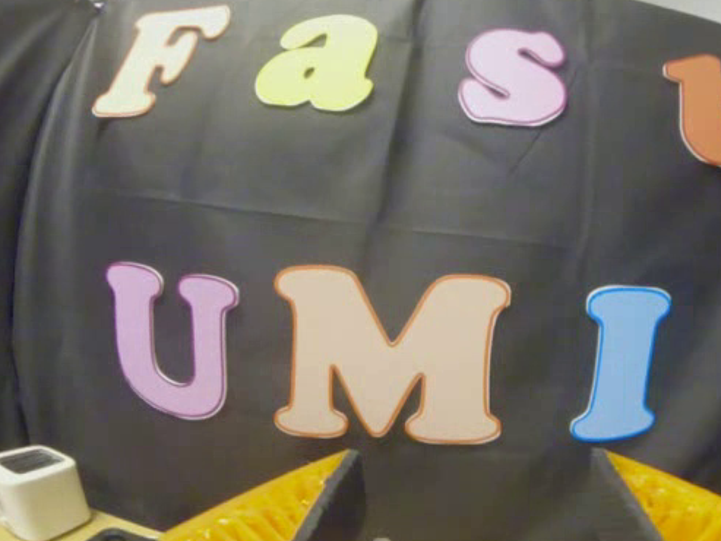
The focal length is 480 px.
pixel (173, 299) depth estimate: 85 centimetres
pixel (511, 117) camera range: 82 centimetres
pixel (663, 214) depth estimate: 80 centimetres
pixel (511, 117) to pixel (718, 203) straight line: 53 centimetres
